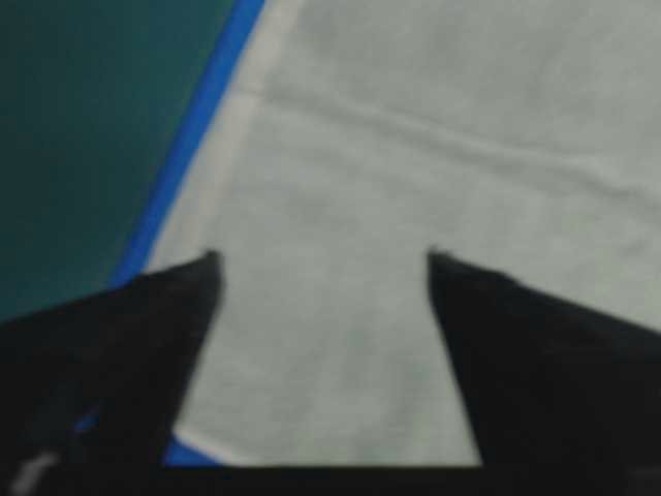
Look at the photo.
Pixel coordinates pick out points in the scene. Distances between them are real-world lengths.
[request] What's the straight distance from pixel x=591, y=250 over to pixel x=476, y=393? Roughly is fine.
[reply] 21 cm
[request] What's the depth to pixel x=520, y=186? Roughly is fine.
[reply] 32 cm
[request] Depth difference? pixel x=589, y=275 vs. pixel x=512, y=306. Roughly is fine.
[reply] 20 cm
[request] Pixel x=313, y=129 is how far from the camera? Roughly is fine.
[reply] 35 cm
